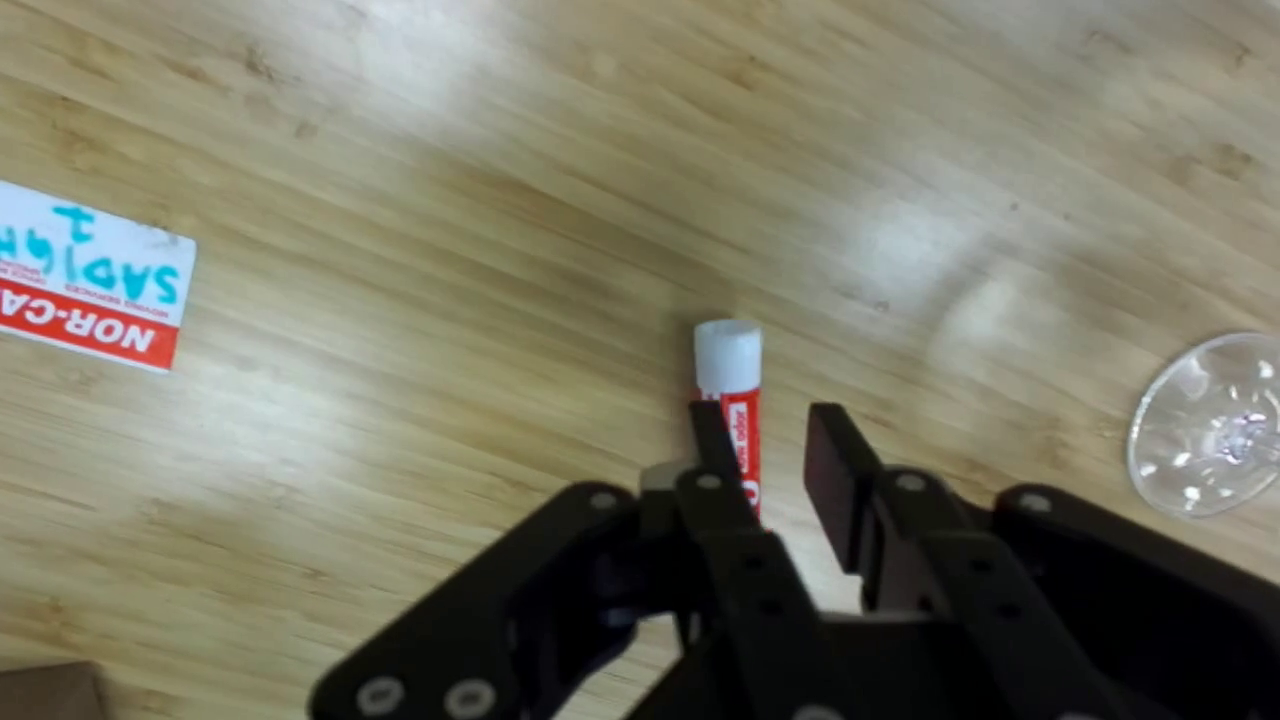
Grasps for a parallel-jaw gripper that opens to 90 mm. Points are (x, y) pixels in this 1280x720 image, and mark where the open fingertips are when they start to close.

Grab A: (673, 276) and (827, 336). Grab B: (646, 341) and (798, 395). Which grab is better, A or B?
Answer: B

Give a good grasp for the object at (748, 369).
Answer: [[658, 382], [788, 372]]

